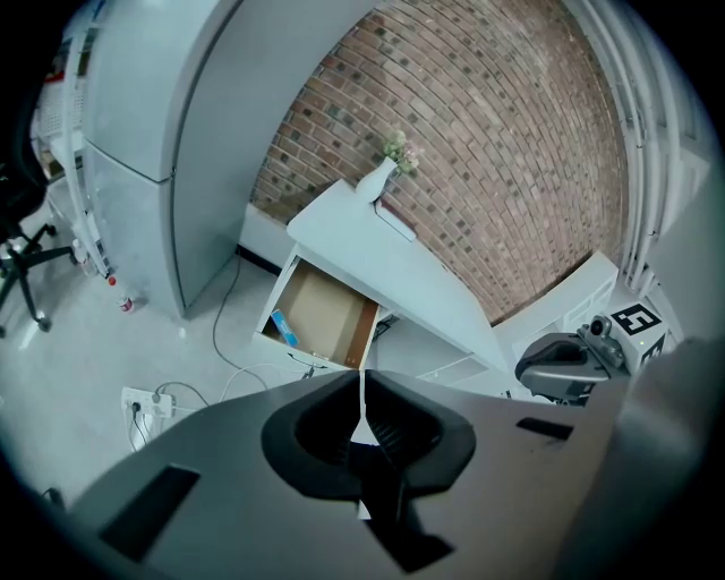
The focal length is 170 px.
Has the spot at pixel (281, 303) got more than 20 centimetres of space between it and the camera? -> yep
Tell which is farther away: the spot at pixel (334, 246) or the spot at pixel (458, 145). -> spot at pixel (458, 145)
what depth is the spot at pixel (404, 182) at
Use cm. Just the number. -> 77.8
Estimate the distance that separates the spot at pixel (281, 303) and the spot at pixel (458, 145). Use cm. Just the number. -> 103.7
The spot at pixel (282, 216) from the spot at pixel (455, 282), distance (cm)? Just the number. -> 115.0
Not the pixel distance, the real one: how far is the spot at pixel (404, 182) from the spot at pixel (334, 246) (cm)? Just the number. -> 66.4
